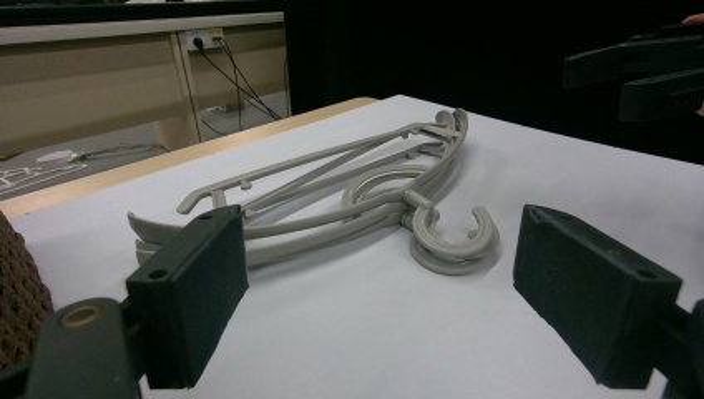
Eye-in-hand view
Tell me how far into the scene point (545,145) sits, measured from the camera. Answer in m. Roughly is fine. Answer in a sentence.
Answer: The camera sees point (545,145) at a depth of 0.50m.
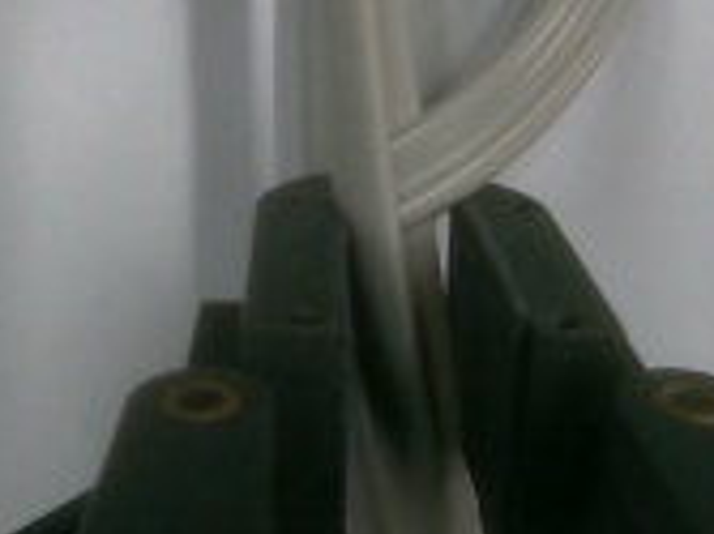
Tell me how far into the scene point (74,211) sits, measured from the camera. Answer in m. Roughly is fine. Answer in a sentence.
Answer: The camera sees point (74,211) at a depth of 0.12m.
